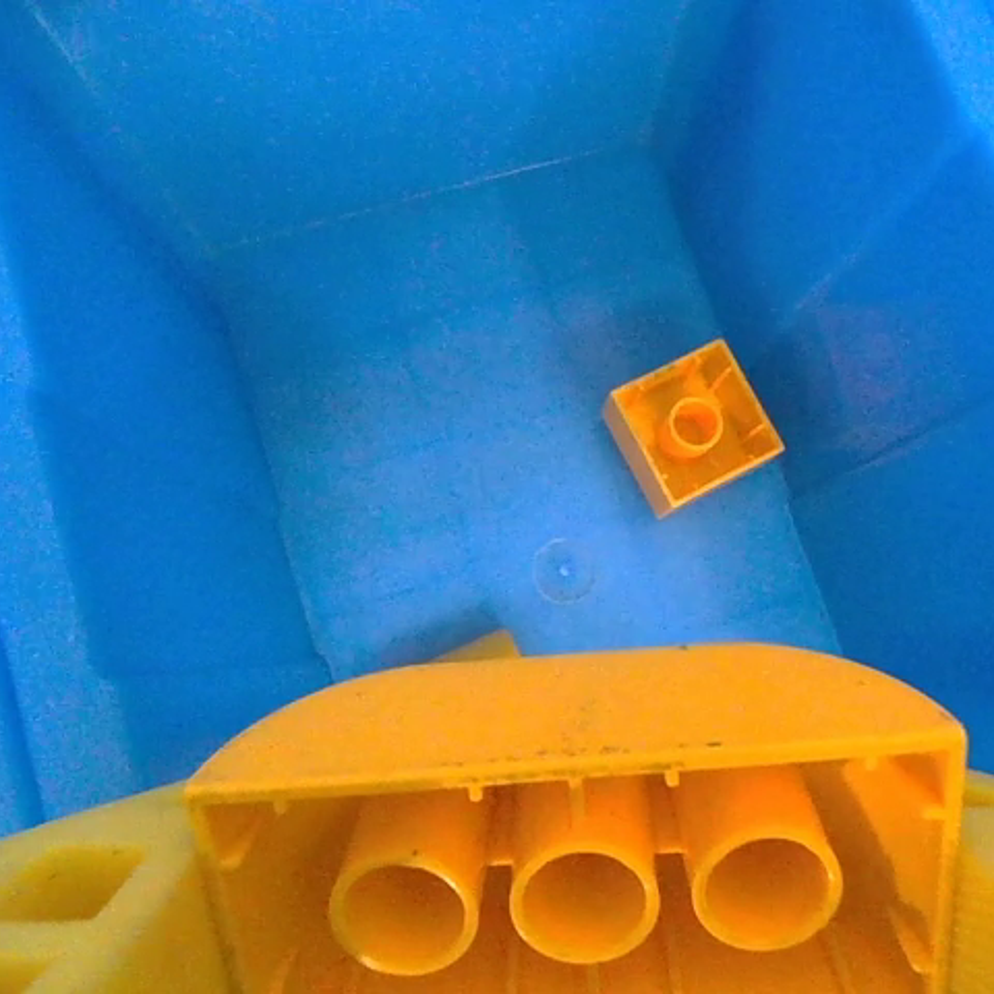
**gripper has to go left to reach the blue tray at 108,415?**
yes

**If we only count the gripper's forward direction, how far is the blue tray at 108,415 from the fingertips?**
~0.042 metres

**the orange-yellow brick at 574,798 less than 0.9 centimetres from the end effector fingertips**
no

